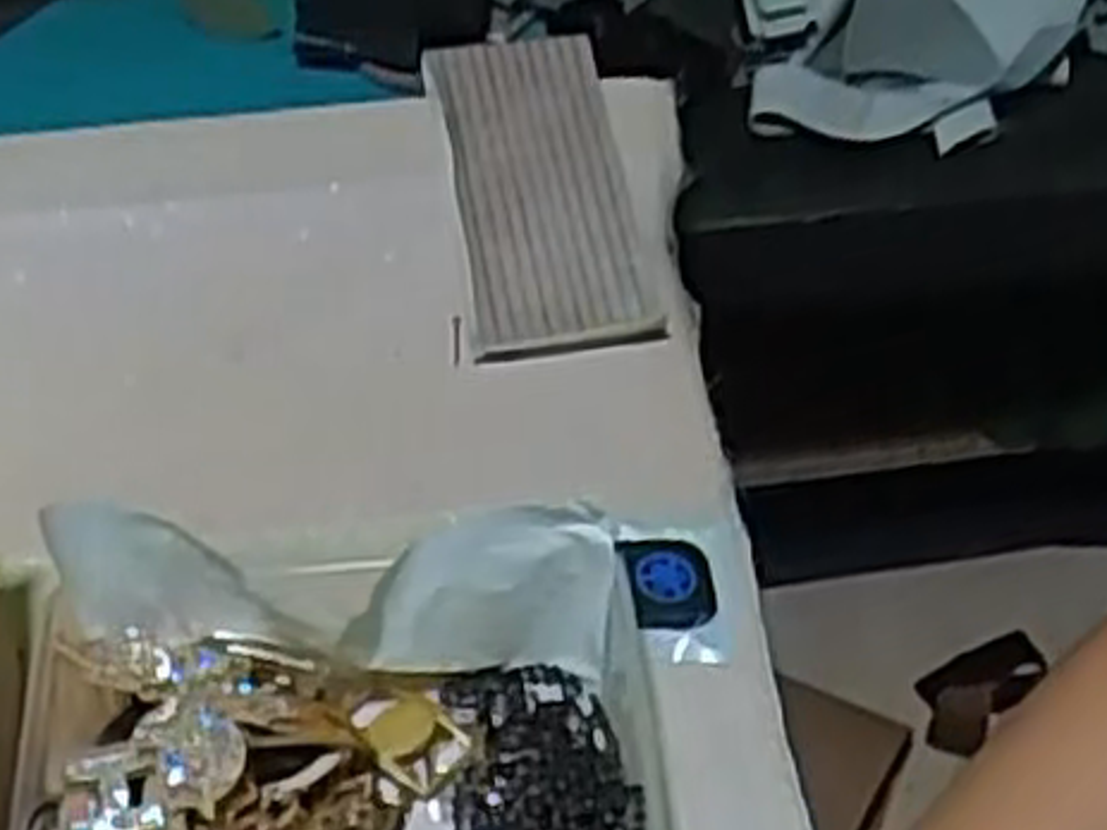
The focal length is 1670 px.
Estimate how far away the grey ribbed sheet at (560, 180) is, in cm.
74.8
